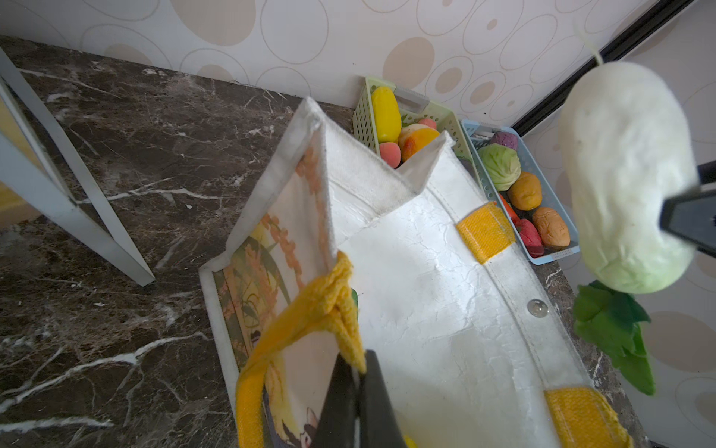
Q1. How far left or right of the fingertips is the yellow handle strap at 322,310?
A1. 0.01 m to the left

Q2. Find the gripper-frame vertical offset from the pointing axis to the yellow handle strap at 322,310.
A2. 0.03 m up

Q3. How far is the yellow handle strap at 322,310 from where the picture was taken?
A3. 0.08 m

